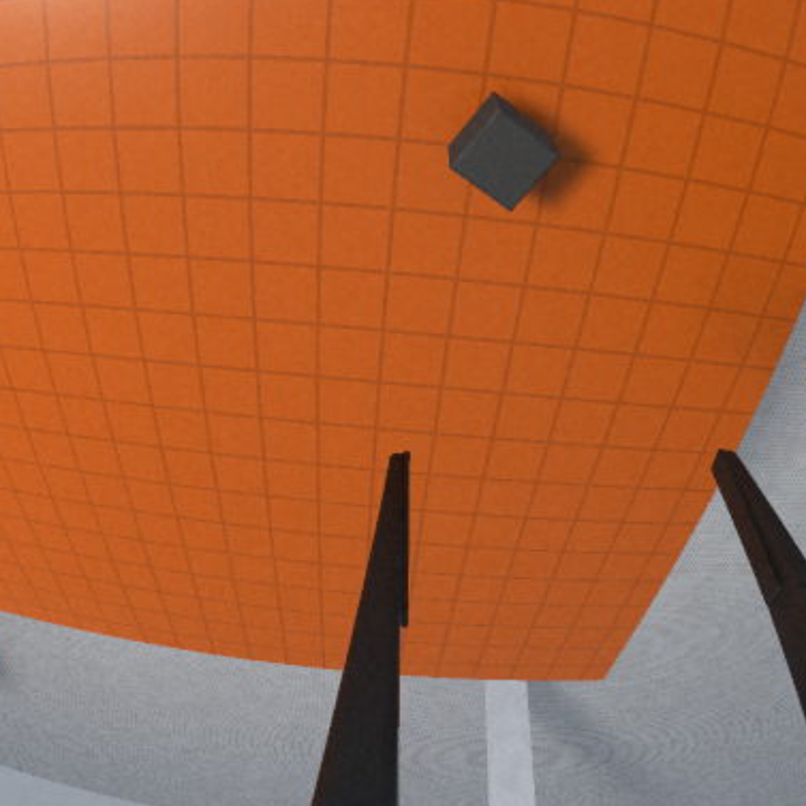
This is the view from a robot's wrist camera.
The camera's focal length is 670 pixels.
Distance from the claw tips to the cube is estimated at 18.1cm.
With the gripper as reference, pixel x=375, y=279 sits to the left.
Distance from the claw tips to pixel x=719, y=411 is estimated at 31.6cm.
